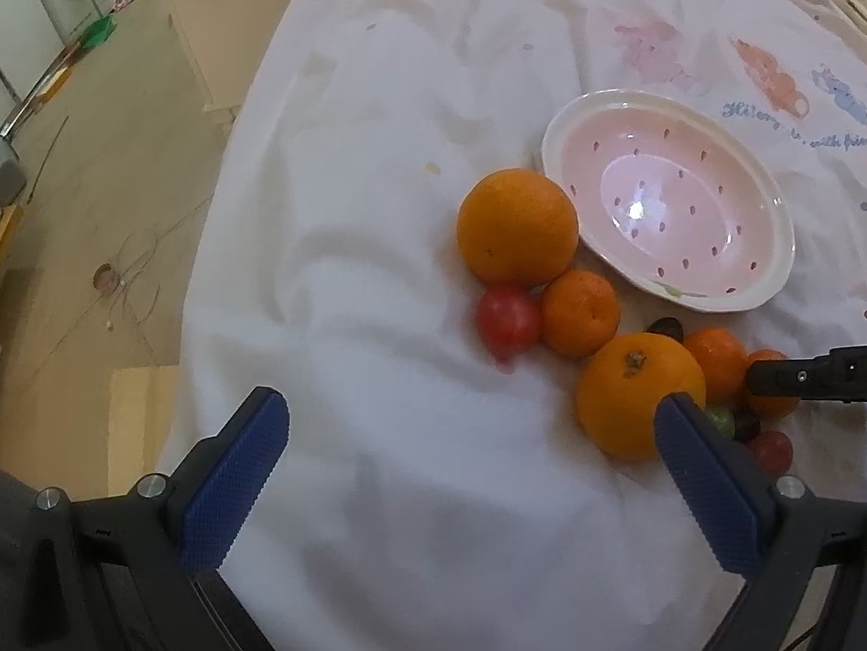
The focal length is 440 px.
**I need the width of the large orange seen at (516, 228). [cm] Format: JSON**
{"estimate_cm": 6.1}

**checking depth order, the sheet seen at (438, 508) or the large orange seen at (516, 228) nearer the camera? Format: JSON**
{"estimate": "sheet"}

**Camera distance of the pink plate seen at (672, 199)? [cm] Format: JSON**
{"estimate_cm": 29.3}

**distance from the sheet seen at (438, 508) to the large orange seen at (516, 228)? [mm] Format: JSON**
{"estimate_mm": 130}

